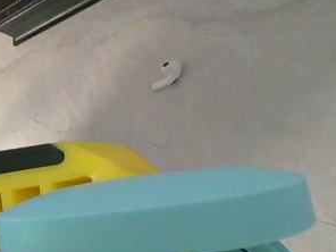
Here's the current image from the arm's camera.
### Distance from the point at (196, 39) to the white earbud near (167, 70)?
Roughly 35 mm.

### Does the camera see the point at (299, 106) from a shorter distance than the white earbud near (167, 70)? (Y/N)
Y.

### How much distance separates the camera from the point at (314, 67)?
Roughly 308 mm.

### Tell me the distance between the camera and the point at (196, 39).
Roughly 363 mm.

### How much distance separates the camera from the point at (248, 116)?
Roughly 328 mm.

